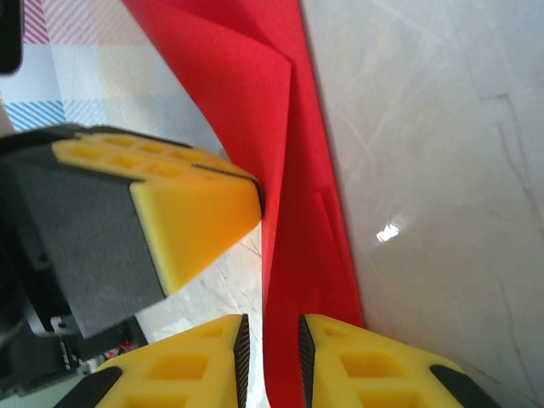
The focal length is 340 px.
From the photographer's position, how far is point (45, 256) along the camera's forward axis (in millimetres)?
101

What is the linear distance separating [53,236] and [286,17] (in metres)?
0.085

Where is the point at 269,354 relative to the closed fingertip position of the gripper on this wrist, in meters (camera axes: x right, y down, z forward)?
(-0.001, 0.015, 0.018)

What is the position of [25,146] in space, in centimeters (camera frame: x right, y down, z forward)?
(-8.1, -2.0, 11.1)

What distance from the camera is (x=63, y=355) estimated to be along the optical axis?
380 mm

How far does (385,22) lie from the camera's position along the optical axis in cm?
6.5

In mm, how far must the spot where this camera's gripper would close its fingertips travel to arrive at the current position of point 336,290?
21

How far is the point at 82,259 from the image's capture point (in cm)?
9.4

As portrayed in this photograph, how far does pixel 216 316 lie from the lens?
181 mm

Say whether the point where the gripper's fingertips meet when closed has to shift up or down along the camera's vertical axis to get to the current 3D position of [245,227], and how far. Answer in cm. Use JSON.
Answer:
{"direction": "up", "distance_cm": 2.8}

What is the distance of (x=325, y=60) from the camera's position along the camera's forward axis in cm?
8.0

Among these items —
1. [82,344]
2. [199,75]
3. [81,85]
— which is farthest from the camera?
[82,344]

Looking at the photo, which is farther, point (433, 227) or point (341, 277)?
point (341, 277)

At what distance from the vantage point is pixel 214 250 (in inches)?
3.99

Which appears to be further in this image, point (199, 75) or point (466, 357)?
point (199, 75)

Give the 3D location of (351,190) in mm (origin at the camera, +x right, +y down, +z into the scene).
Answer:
(21, -4, 83)

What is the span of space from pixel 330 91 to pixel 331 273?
0.157ft

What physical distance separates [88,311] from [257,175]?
66 millimetres

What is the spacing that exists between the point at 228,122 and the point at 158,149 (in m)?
0.027

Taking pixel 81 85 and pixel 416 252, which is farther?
pixel 81 85

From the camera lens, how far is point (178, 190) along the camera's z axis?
3.57 inches

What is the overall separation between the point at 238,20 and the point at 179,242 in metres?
0.064

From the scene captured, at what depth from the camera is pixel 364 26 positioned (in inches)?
2.73

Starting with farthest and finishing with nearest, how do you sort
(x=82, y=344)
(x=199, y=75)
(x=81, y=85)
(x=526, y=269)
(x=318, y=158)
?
(x=82, y=344), (x=81, y=85), (x=199, y=75), (x=318, y=158), (x=526, y=269)

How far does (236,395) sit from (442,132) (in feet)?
0.230

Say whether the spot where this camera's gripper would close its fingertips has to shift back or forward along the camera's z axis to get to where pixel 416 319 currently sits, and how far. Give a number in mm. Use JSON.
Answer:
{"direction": "back", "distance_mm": 17}

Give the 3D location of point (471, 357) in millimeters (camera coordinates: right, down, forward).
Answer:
(41, 31, 67)
